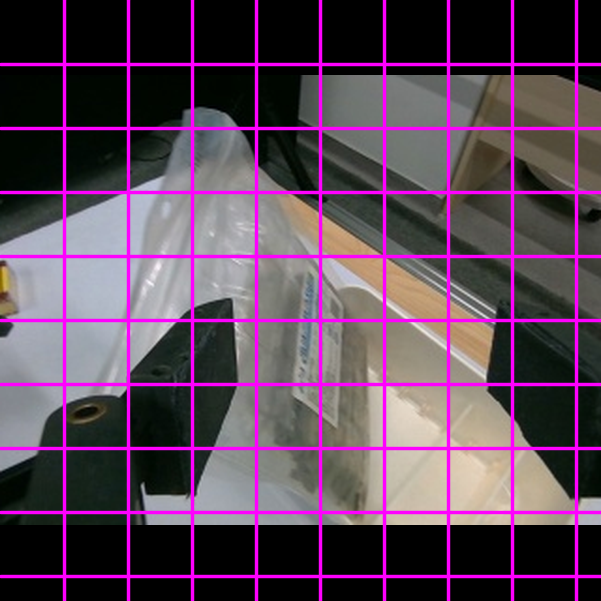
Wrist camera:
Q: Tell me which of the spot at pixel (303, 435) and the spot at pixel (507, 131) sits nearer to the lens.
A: The spot at pixel (303, 435)
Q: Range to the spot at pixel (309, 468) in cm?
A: Approx. 24.3 cm
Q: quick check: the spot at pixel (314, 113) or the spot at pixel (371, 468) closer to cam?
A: The spot at pixel (371, 468)
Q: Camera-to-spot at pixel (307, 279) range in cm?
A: Approx. 27.0 cm
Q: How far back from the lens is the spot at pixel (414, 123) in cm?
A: Approx. 139.2 cm
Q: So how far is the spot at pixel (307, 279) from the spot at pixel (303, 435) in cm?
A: Approx. 9.8 cm
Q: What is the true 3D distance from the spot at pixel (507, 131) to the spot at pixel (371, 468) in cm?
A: Approx. 124.8 cm
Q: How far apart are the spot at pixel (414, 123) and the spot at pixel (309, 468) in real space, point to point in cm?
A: Approx. 141.1 cm
